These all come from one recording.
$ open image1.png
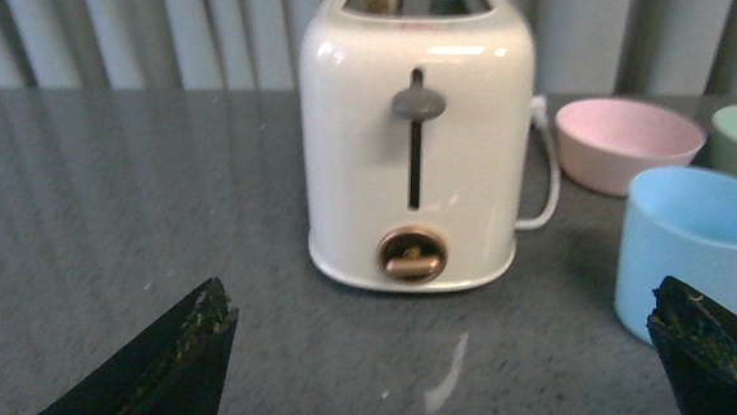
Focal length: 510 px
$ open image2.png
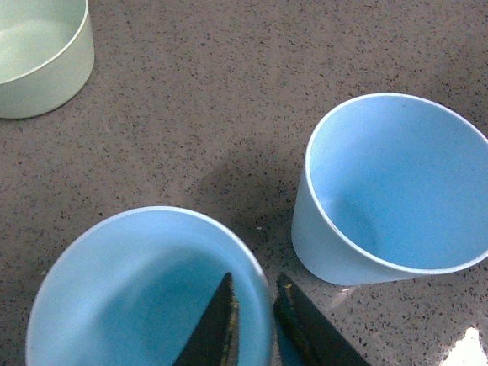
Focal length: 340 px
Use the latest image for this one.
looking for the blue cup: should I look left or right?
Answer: Left.
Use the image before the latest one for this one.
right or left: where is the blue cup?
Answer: Right.
